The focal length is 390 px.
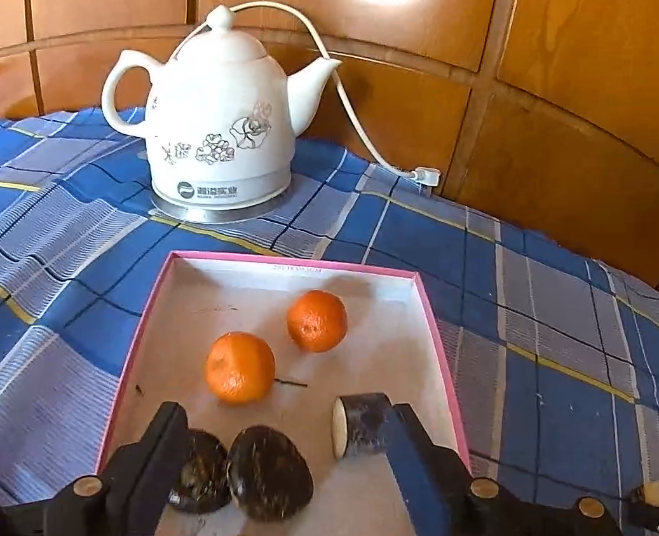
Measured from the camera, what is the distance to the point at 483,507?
6.4 centimetres

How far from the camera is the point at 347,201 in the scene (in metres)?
0.426

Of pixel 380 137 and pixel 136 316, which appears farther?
pixel 380 137

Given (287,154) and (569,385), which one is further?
(287,154)

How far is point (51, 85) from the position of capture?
54.3 centimetres

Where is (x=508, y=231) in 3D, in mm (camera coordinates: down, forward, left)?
(-48, 442, -219)

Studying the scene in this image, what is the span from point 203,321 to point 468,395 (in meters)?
0.195

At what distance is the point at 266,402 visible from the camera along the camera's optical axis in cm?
22.1

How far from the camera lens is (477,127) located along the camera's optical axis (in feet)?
1.436

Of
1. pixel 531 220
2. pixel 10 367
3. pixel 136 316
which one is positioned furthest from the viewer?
pixel 531 220

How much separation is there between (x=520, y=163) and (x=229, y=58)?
0.360 m

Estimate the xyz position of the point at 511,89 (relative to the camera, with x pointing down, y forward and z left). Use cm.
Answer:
(-21.5, 39.6, -22.1)

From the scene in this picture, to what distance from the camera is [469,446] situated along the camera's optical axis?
0.737ft

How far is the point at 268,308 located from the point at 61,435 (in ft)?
0.551

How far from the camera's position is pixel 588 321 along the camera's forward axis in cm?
35.0

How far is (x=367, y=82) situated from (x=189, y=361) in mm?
383

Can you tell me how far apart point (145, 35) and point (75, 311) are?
45.4 cm

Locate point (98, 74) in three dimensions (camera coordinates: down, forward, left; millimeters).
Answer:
(-340, 517, 373)

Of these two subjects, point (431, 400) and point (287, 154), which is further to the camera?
point (287, 154)

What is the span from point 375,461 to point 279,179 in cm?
27.5

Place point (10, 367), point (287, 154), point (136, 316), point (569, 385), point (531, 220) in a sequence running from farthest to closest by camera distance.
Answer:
point (531, 220) → point (287, 154) → point (569, 385) → point (136, 316) → point (10, 367)

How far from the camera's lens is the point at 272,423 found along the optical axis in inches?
8.30

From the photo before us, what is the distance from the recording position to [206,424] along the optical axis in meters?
0.202
